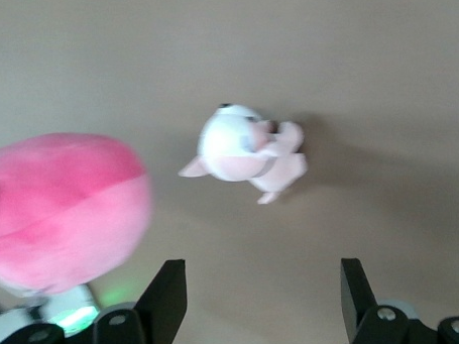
How far must I push the gripper forward so the fingertips line up with the pink toy seen at [239, 148]?
[A] 0.242 metres [B] 0.377 metres
B
To get my fingers lined up with the pink toy seen at [239, 148], which way and how far do I move sideways?
[A] right by 0.052 metres [B] left by 0.052 metres
B
